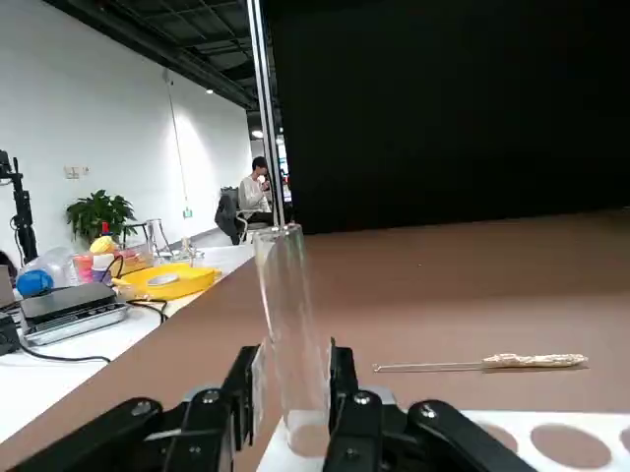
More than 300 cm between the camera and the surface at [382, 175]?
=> no
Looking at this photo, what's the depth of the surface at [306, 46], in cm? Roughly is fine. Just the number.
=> 125
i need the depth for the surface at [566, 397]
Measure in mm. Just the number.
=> 306
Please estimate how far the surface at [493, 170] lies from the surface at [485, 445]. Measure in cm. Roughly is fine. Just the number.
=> 130
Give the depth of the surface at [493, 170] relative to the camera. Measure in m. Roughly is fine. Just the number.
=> 1.24
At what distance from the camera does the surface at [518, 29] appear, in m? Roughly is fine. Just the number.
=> 1.14
